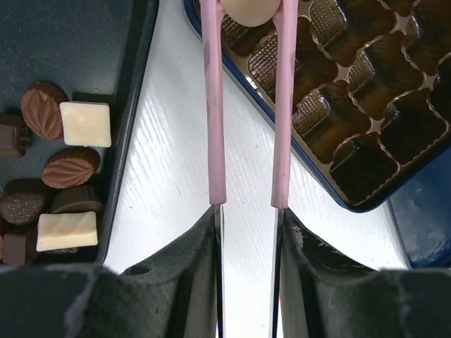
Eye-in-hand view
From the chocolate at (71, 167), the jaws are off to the right as seen in the photo.
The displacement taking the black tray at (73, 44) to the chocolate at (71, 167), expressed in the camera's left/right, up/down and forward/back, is 10 mm left, 74 mm down and 15 mm forward.
